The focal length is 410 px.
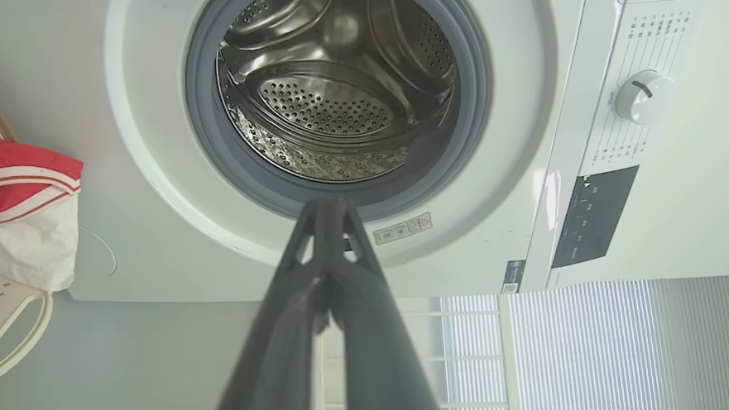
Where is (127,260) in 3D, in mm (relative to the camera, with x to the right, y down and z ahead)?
(-352, 83, 585)

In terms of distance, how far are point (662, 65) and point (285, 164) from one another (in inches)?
17.71

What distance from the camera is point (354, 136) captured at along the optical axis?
50.9 cm

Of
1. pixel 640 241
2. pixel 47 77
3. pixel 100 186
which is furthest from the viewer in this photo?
pixel 640 241

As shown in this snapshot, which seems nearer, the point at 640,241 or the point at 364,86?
the point at 364,86

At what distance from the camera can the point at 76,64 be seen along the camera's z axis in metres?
0.41

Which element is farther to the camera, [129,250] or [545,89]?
[129,250]

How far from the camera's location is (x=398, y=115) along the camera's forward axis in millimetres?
481

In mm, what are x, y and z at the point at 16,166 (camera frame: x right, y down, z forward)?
(-368, -40, 401)

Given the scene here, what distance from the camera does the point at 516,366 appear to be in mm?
1418

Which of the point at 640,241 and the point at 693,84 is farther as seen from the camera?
the point at 640,241

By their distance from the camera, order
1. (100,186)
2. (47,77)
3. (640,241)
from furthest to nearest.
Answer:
(640,241) → (100,186) → (47,77)

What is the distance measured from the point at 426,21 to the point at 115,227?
0.48 metres

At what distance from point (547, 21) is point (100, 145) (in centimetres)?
51.3

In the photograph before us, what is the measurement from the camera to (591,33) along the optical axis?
40.1 cm

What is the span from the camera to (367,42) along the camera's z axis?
441 millimetres

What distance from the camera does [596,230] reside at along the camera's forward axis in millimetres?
568

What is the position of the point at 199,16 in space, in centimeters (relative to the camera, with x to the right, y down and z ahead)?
(-17.3, -19.8, 40.5)

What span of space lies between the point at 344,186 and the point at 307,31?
0.670 feet

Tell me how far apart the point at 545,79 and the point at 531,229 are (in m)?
0.20

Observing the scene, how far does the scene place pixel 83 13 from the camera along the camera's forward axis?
0.38 metres

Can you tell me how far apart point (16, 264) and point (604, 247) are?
2.467 ft

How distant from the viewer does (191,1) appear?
39.4 cm
